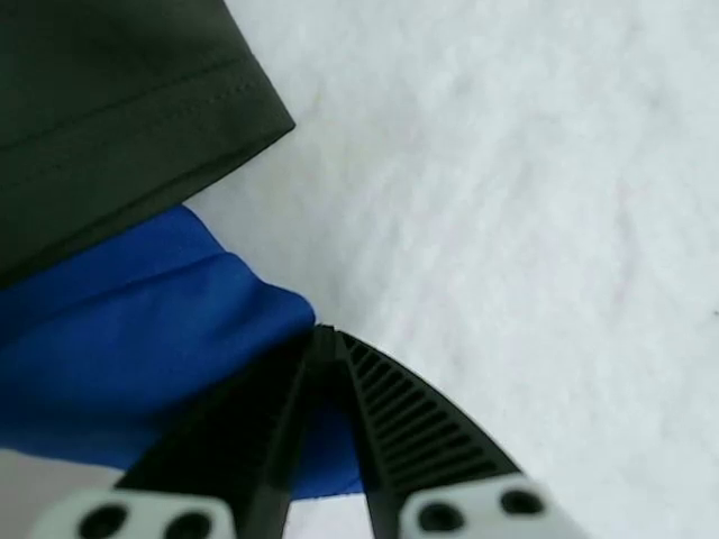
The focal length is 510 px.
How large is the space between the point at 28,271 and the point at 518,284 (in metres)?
0.106

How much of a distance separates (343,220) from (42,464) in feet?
0.332

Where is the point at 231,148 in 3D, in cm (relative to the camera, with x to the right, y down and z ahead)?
(-2.5, -2.5, 11.1)

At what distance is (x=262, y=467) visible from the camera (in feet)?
0.269

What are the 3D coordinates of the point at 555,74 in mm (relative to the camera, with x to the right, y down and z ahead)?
(48, -43, 118)

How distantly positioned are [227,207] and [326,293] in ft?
0.106

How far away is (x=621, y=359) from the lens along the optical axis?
0.423ft

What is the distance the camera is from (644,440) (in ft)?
0.434

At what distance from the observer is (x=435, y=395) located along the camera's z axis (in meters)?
0.099

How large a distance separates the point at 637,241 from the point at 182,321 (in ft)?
0.350

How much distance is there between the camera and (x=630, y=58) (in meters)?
0.117

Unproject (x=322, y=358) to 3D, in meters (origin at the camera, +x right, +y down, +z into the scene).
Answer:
(-0.005, 0.021, 0.112)

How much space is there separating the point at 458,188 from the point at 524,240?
2.1 cm

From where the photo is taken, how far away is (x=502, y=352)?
0.130m

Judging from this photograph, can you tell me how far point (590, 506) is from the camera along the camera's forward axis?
5.36 inches

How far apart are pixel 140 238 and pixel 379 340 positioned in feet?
0.202

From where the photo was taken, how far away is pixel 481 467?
0.269 feet

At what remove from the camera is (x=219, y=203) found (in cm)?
12.4
